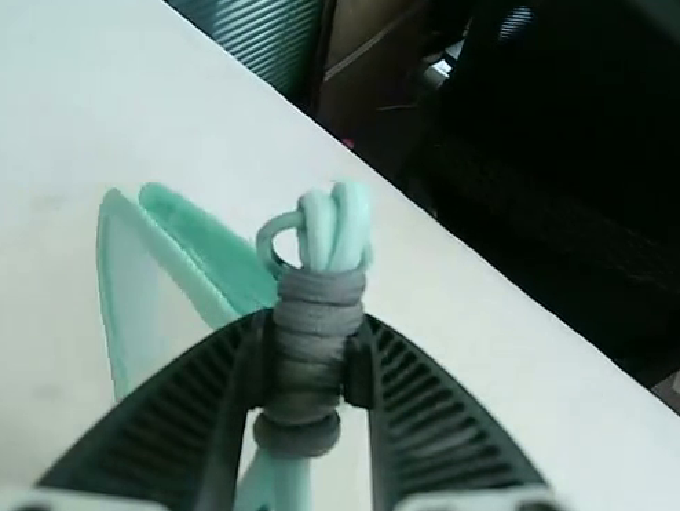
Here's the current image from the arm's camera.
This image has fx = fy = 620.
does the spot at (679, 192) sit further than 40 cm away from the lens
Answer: Yes
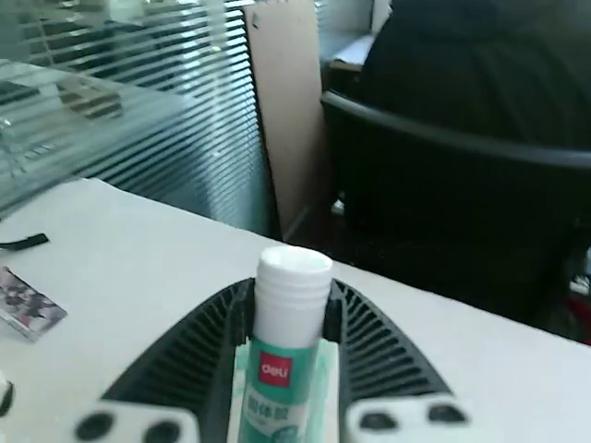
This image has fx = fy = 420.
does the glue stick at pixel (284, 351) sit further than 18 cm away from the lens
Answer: No
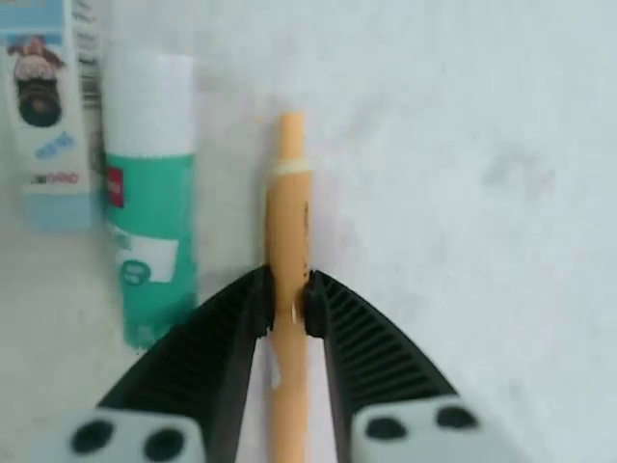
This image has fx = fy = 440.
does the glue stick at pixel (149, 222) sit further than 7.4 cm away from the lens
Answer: Yes
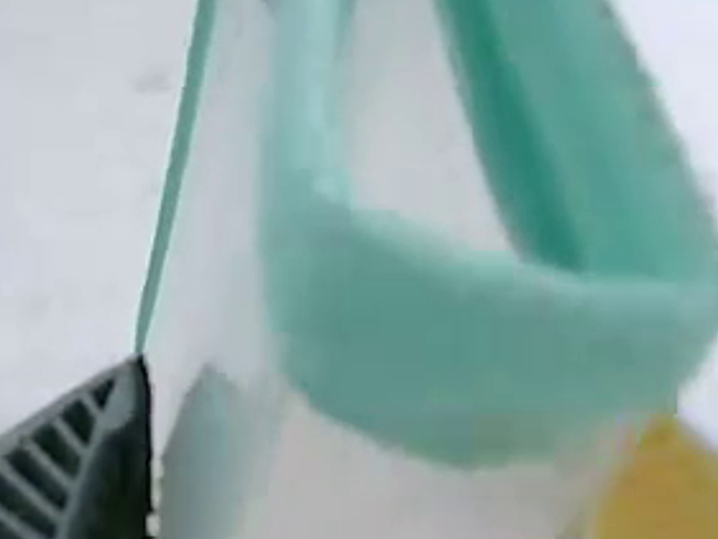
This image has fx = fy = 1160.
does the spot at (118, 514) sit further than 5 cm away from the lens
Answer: Yes
